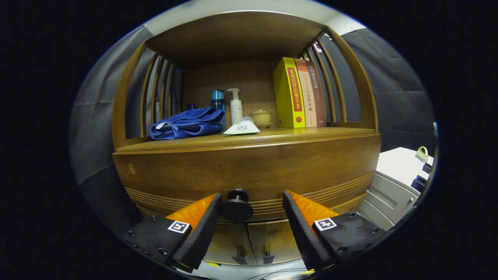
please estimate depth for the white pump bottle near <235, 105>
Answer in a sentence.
The z-distance from the camera to the white pump bottle near <235, 105> is 0.489 meters.
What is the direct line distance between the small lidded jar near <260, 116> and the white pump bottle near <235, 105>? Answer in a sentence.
The direct distance between the small lidded jar near <260, 116> and the white pump bottle near <235, 105> works out to 0.129 meters.
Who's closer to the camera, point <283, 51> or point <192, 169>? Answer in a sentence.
Comparing point <283, 51> and point <192, 169>, the smaller distance from the camera belongs to point <192, 169>.
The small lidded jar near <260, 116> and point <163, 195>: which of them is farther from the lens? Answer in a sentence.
Looking at the small lidded jar near <260, 116> and point <163, 195>, the one further back is the small lidded jar near <260, 116>.
